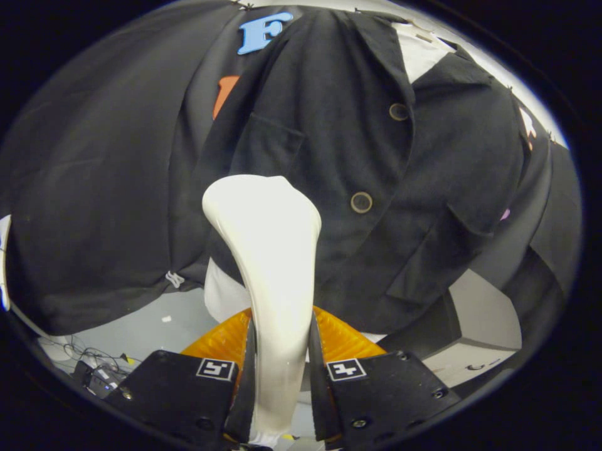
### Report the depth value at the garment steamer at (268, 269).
The garment steamer at (268, 269) sits about 12.1 centimeters away.

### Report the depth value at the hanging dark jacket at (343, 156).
The hanging dark jacket at (343, 156) sits about 19.6 centimeters away.

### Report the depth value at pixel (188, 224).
Pixel (188, 224) sits about 104.8 centimeters away.

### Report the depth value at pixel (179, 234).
Pixel (179, 234) sits about 106.0 centimeters away.

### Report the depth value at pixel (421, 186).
Pixel (421, 186) sits about 18.4 centimeters away.

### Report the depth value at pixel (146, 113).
Pixel (146, 113) sits about 52.5 centimeters away.

